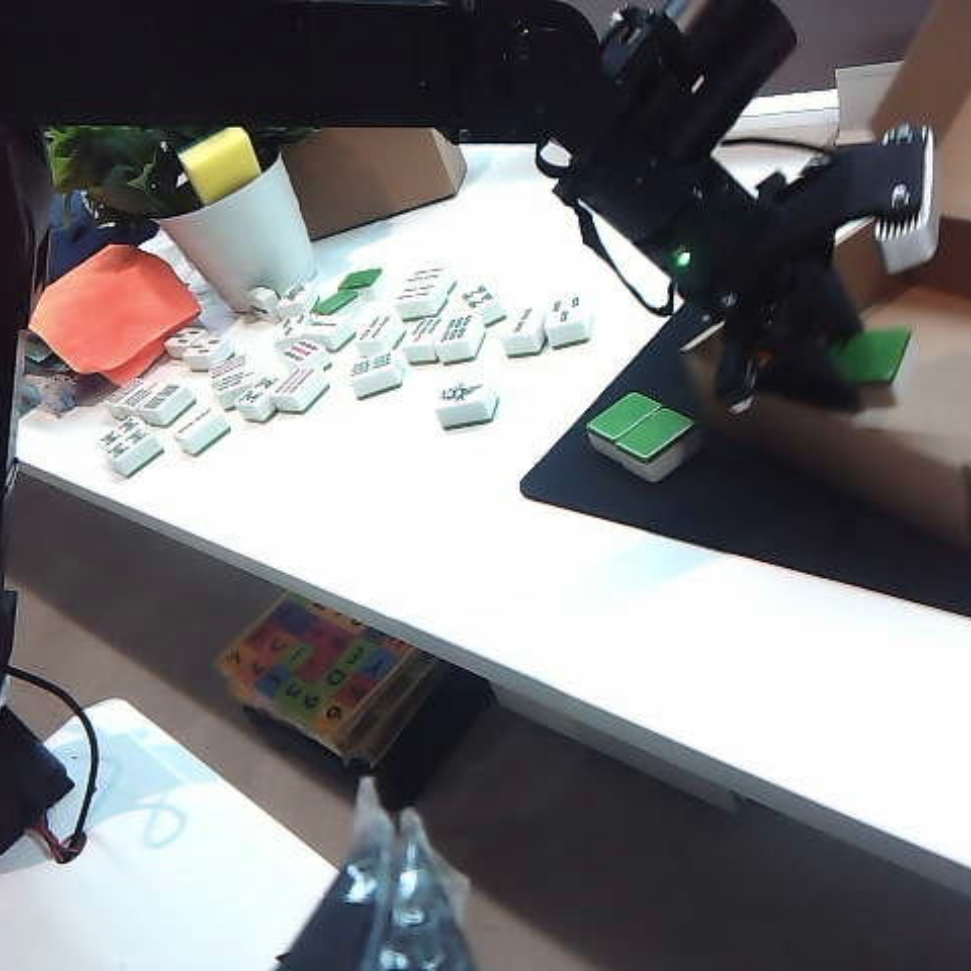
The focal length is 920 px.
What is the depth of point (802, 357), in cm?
47.0
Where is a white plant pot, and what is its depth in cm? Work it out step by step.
Location: (245, 241)
Endpoints: (196, 268), (301, 215)
Size in pixels = sqrt((301 - 196)^2 + (268 - 215)^2) = 118 px
Real size ≈ 13.6 cm
Distance = focal length * real size / size in pixels = 920 * 13.6 / 118 = 106.0 cm
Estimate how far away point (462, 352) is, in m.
0.80
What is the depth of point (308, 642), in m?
1.50
